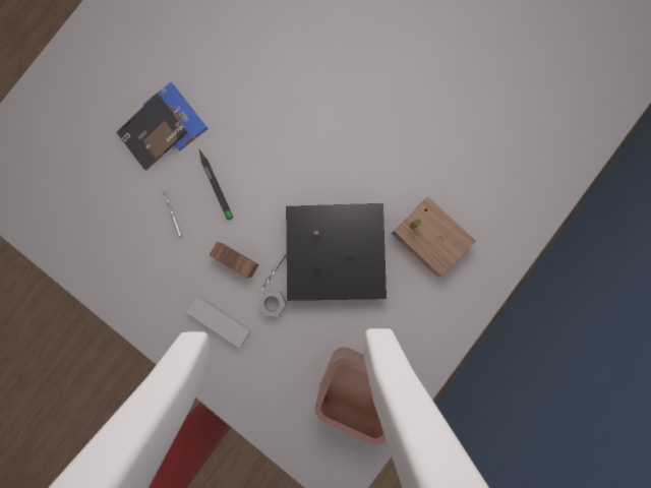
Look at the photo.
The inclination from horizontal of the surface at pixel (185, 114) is 0 degrees.
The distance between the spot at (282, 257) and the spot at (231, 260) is 67 mm.
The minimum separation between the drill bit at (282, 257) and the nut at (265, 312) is 5 mm.
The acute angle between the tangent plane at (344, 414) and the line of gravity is 0 degrees.
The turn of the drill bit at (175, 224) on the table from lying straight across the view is 69 degrees.
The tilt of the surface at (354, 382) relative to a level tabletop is 0 degrees.
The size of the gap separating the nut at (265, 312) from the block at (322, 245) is 6 mm.
